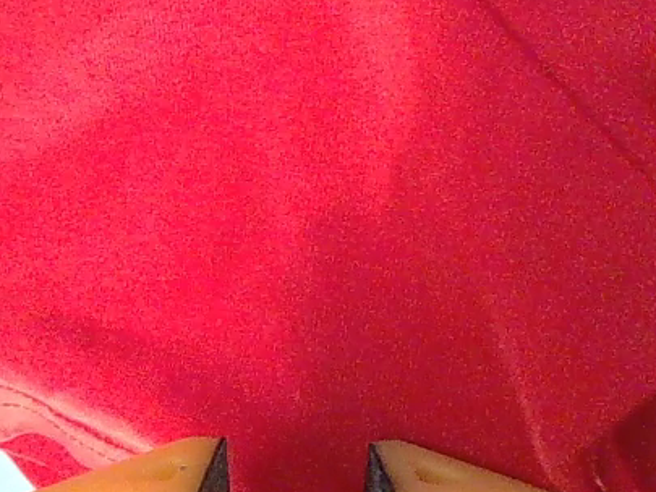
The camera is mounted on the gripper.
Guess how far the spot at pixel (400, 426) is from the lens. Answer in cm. 9.3
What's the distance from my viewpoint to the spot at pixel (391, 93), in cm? 8.0
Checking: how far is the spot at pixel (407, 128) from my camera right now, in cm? 8.1
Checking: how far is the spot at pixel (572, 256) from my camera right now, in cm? 7.7
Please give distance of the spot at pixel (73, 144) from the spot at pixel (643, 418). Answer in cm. 9.6
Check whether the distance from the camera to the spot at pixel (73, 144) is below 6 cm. No
